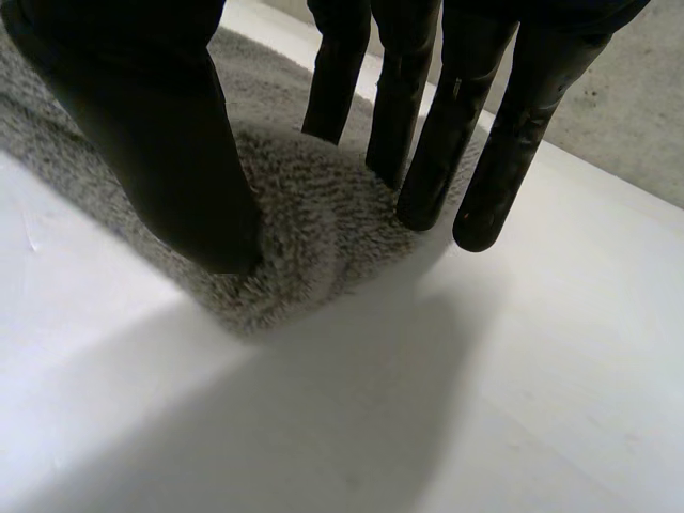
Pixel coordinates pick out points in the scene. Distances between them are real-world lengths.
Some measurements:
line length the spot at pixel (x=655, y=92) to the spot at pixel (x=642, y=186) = 11 cm
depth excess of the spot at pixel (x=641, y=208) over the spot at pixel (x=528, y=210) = 14 cm
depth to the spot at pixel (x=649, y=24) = 49 cm
